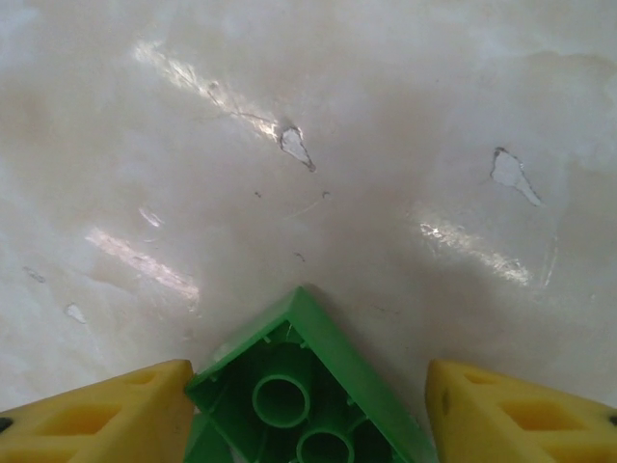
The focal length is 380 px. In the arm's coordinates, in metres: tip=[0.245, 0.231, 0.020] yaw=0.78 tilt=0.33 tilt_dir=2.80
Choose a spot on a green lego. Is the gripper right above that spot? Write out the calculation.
Green lego: at (289, 371)
Going straight down, the gripper lands at: (311, 378)
Gap right in the image ≈ -0.004 m
Gap up in the image ≈ 0.006 m
Image right, in the arm's axes = (cos(yaw), sin(yaw)) = (cos(0.78), sin(0.78)) = (0.711, 0.703)
Image up, in the arm's axes = (-sin(yaw), cos(yaw)) = (-0.703, 0.711)
Move = gap right × image right + gap up × image up = -0.004 × (0.711, 0.703) + 0.006 × (-0.703, 0.711) = (-0.007, 0.001) m
New position = tip + move = (0.245, 0.231) + (-0.007, 0.001) = (0.238, 0.232) m
Length of the move = √((-0.007)² + 0.001²) = 0.007 m
Lined up (within 0.02 m)? 0.007 < 0.02, so yes
